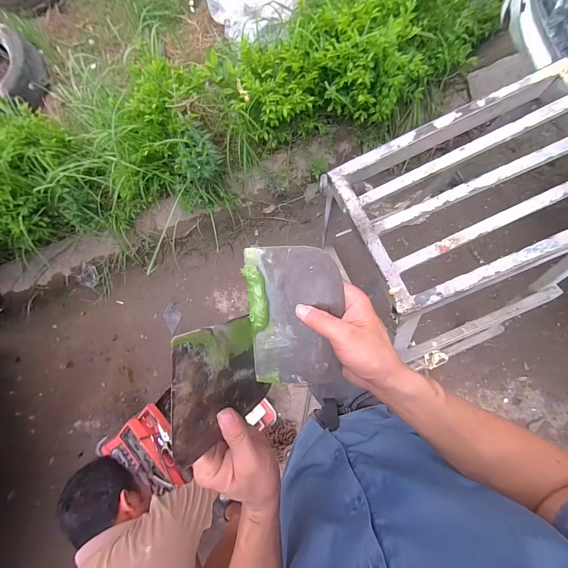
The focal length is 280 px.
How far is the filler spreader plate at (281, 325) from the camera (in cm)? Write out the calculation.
Endpoints: (293, 246), (293, 383)
Physical span ≈ 15.1 cm
Span in pixels = 383 − 246 = 137 px
Distance = focal length × physical span ÷ span in pixels = 280 × 15.1 ÷ 137 = 30.9 cm
